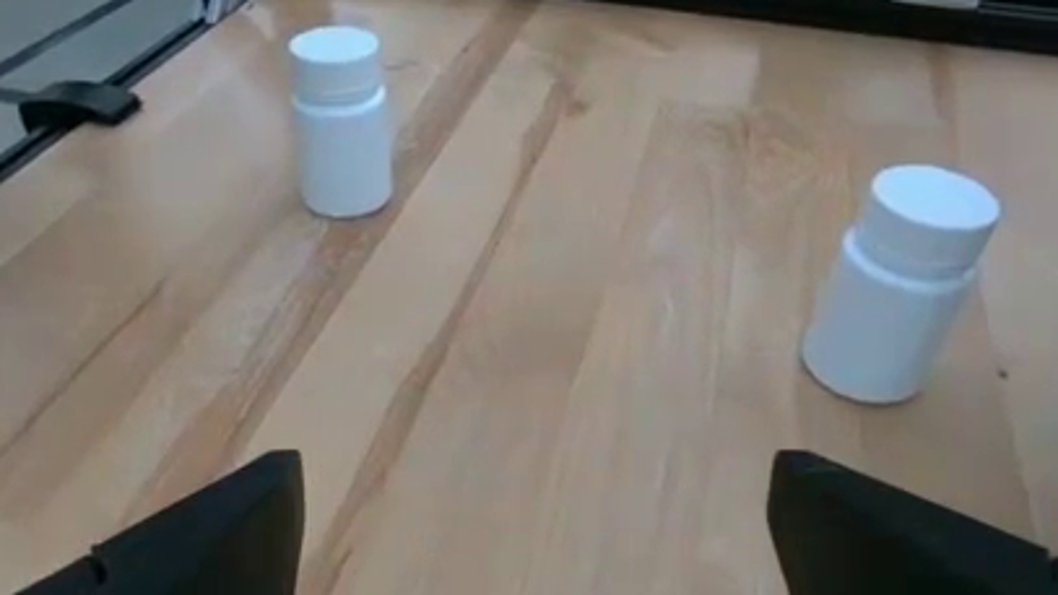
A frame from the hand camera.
<question>gripper aperture needed for the bottle at <905, 268>? (in cm) Return JSON.</question>
<answer>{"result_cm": 3.8}</answer>
<question>How wide must the gripper open to fit around the white cap at <334, 50>? (in cm) Return JSON.</question>
<answer>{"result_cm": 3.3}</answer>
<question>Given the white cap at <334, 50> and the bottle at <905, 268>, return the one farther from the camera. Return JSON.</question>
<answer>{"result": "white cap"}</answer>
